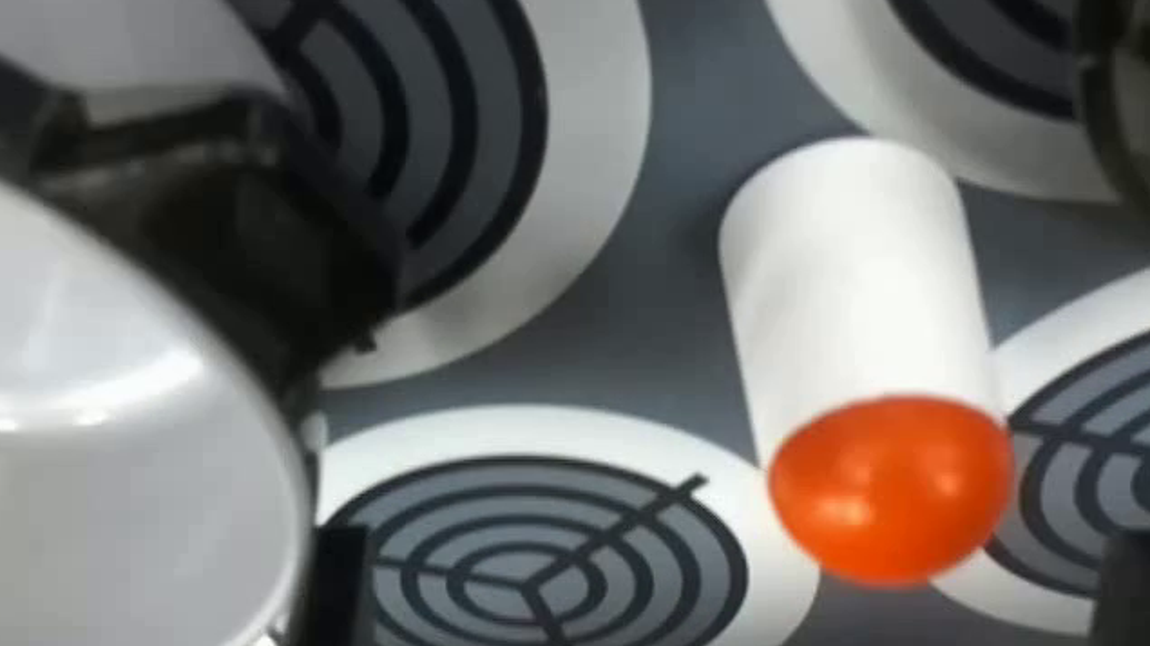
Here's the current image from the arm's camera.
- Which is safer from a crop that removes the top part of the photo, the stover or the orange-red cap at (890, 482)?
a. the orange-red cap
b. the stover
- a
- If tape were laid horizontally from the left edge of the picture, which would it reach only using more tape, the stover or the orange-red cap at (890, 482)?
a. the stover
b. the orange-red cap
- b
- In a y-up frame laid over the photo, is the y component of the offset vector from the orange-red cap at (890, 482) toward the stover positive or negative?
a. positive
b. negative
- a
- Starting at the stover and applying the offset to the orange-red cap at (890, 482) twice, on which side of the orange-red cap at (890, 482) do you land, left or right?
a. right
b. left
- a
